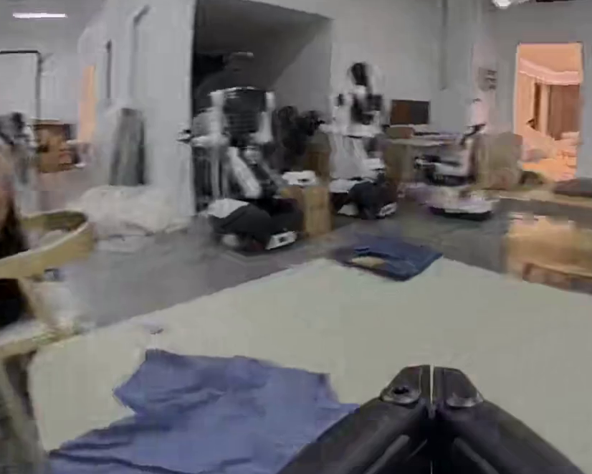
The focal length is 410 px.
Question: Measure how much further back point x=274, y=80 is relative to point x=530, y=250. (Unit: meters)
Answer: 4.11

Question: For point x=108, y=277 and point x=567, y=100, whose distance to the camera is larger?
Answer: point x=567, y=100

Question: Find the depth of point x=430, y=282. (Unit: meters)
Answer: 1.05

